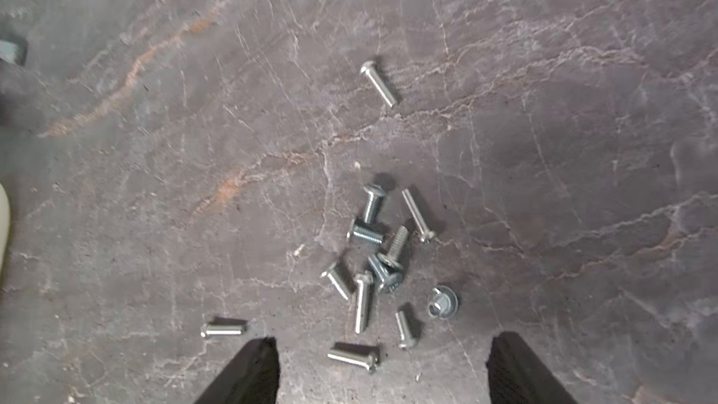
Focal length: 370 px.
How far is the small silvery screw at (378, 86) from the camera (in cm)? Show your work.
Physical span ~ 2.4 cm
Endpoints: (365, 62), (391, 108)
Span in pixels = sqrt((391 - 365)**2 + (108 - 62)**2) = 53 px
Distance from the camera = focal length * physical span / span in pixels = 370 * 2.4 / 53 = 16.8 cm
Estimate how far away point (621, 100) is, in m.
0.136
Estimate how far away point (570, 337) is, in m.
0.130
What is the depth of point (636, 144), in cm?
13.2
